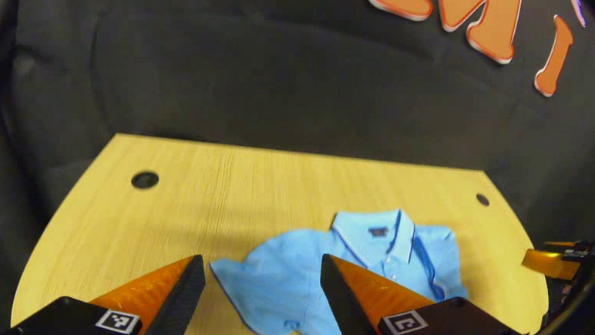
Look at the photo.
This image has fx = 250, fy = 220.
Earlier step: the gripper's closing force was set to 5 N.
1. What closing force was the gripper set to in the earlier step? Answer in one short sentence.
The gripper's closing force was set to 5 N.
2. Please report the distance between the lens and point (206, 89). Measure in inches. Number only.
16.7
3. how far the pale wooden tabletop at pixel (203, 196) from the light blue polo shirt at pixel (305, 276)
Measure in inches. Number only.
8.7
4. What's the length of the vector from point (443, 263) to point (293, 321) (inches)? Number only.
10.8
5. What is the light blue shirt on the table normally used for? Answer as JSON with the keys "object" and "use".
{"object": "shirt", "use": "worn on the upper body"}
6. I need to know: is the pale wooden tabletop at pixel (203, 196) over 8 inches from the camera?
yes
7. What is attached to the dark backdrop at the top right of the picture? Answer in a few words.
Orange letters with pale edges
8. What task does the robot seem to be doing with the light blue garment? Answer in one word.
Folding
